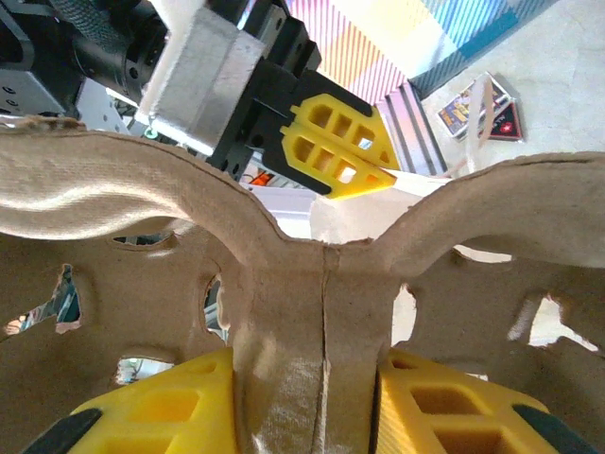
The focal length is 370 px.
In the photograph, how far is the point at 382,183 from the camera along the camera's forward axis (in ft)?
0.627

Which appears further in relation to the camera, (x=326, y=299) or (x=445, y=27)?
(x=445, y=27)

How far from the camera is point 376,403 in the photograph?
0.241 feet

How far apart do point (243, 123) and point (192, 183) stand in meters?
0.118

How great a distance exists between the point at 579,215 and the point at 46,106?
0.856 ft

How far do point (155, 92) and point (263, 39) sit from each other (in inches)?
3.02

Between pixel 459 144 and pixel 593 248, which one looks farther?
pixel 459 144

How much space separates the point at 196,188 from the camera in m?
0.071

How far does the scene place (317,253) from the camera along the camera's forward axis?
74 millimetres

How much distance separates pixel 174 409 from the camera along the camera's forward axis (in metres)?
0.070

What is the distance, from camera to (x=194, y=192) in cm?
7.1

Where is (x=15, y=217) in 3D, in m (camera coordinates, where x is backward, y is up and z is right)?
(-0.074, 0.002, -0.057)

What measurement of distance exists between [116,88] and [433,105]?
52.2cm

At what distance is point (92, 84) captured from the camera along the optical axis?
241mm

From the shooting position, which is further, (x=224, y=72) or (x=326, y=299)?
(x=224, y=72)

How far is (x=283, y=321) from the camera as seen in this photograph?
7.2 cm

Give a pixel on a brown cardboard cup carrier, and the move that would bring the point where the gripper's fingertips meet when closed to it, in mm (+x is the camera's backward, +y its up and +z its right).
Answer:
(321, 311), offset (19, 19, 3)

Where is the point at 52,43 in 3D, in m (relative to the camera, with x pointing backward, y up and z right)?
(-0.201, 0.101, -0.134)
